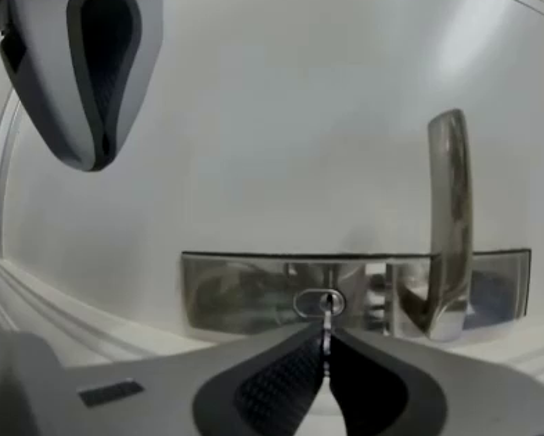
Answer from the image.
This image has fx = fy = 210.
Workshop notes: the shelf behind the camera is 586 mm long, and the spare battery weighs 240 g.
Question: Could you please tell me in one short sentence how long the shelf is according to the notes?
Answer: The shelf is 586 mm long.

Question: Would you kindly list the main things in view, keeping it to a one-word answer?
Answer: Door

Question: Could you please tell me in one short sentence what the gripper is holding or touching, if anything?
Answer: The gripper is holding a key at the lock.

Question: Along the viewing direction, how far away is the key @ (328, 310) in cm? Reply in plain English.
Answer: The camera is 14.0 centimetres from the key @ (328, 310).

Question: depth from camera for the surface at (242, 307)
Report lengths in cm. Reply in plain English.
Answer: Estimated at 16.3 centimetres.

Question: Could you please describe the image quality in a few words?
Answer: Slightly soft, with wide-angle distortion.

